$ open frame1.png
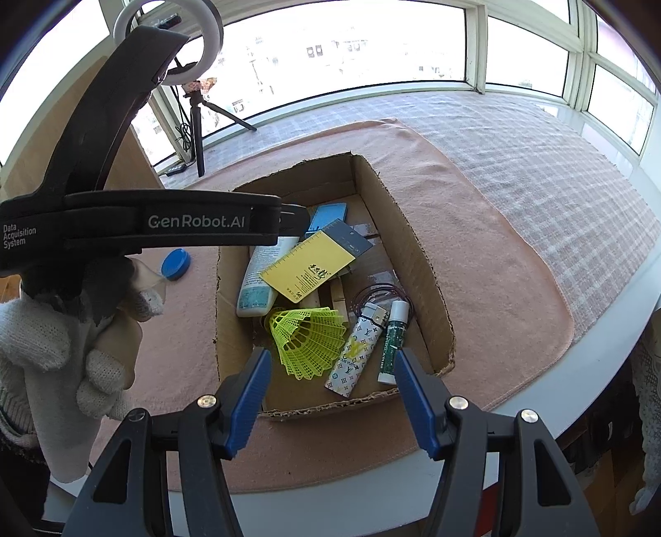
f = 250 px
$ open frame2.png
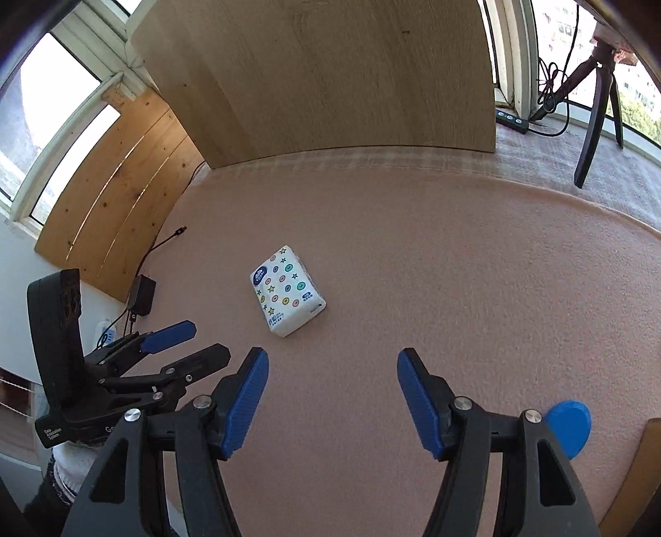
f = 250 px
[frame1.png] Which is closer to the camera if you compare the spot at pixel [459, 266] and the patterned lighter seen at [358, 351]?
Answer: patterned lighter seen at [358, 351]
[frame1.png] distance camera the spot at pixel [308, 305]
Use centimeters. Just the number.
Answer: 21
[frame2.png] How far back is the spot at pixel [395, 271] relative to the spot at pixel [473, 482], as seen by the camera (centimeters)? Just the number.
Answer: 18
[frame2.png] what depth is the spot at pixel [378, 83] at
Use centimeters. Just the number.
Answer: 22
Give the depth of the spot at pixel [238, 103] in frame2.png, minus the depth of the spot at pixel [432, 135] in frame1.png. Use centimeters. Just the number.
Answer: -9
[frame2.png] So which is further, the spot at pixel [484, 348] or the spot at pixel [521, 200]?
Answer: spot at pixel [521, 200]
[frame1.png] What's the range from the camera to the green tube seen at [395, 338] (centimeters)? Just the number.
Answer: 20
